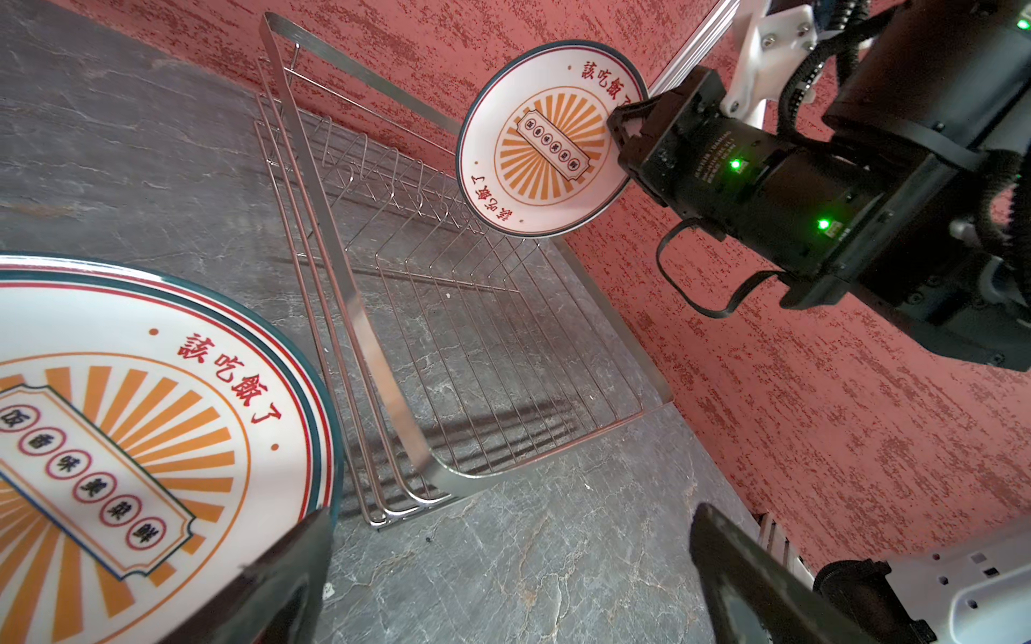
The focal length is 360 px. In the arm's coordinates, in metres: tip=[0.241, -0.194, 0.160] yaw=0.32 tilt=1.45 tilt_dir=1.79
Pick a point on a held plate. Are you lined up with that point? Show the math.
Held plate: pixel (549, 139)
Spot straight below the gripper: below the image
Gap right in the image ~ 0.014 m
Gap up in the image ~ 0.320 m
Image right, in the arm's axes = (cos(yaw), sin(yaw)) = (cos(0.32), sin(0.32)) = (0.949, 0.315)
Image up, in the arm's axes = (-sin(yaw), cos(yaw)) = (-0.315, 0.949)
Move = gap right * image right + gap up * image up = 0.014 * (0.949, 0.315) + 0.320 * (-0.315, 0.949) = (-0.088, 0.308) m
Target = tip + move = (0.241, -0.194) + (-0.088, 0.308) = (0.153, 0.114) m
Distance to move = sqrt((-0.088)**2 + 0.308**2) = 0.320 m
Lined up (within 0.02 m)? 0.320 >= 0.02, so no
